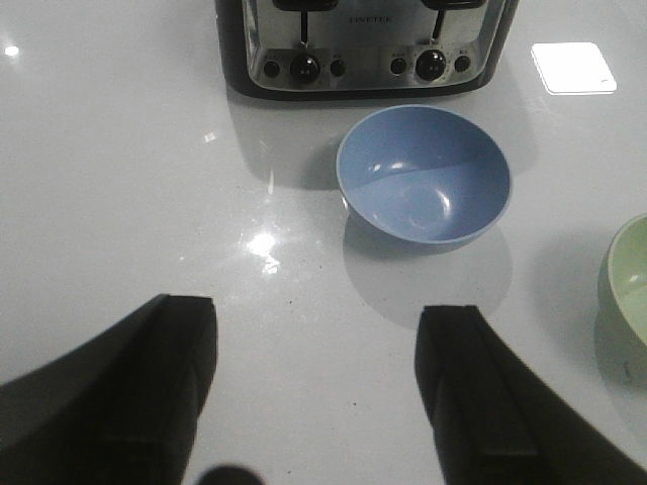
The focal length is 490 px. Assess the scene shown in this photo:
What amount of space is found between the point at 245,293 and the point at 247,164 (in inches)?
5.07

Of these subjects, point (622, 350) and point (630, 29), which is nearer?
point (622, 350)

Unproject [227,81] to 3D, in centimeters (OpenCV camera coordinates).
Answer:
(-9.2, -13.2, 47.2)

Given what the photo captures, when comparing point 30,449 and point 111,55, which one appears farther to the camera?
point 111,55

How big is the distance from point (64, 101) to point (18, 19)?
155 mm

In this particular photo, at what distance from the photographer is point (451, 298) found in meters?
0.384

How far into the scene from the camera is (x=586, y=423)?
77 millimetres

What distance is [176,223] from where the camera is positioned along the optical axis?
1.358 ft

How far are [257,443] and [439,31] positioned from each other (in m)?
0.361

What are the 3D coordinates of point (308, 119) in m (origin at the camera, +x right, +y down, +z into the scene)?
(-0.015, -0.098, 0.485)

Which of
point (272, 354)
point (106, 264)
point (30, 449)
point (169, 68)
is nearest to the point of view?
point (30, 449)

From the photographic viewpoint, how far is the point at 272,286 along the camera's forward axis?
1.263ft

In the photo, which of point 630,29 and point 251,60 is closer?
point 251,60

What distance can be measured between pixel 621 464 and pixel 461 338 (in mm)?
35

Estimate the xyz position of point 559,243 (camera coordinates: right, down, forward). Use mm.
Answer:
(196, 19, 415)

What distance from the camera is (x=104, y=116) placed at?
479 mm

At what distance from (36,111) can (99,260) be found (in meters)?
0.189

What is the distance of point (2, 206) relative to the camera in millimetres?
420

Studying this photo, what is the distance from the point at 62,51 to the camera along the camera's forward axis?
531 mm

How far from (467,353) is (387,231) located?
0.252 meters

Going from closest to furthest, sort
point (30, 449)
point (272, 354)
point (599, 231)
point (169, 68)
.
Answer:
point (30, 449) → point (272, 354) → point (599, 231) → point (169, 68)

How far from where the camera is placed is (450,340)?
0.324 ft

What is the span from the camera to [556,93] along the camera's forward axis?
51.4 cm
